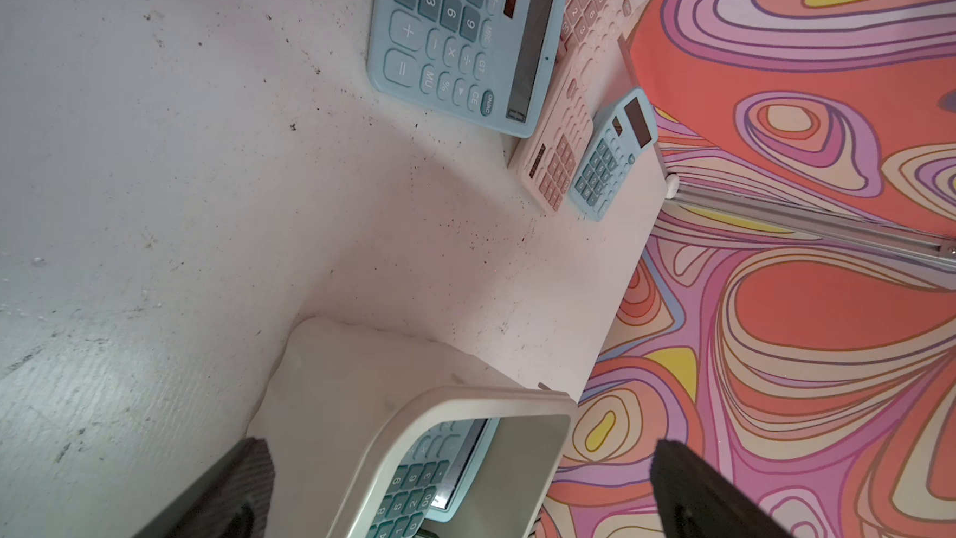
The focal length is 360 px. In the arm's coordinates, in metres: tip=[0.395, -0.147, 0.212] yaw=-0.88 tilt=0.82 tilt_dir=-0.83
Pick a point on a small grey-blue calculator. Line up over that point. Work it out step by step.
Small grey-blue calculator: pixel (466, 18)
Going straight down, the gripper lands at: (241, 246)
Error right in the picture ~ 0.164 m
Error up in the picture ~ 0.120 m
Picture right, in the arm's axes = (cos(yaw), sin(yaw)) = (cos(-0.88), sin(-0.88)) = (0.637, -0.771)
Picture up, in the arm's axes = (-sin(yaw), cos(yaw)) = (0.771, 0.637)
Move = error right * picture right + error up * picture up = 0.164 * (0.637, -0.771) + 0.120 * (0.771, 0.637) = (0.197, -0.050) m
Goal = tip + move = (0.395, -0.147) + (0.197, -0.050) = (0.592, -0.197) m
Distance to move = sqrt(0.197**2 + (-0.050)**2) = 0.203 m
Lined up before moving (within 0.02 m)? 0.203 >= 0.02, so no
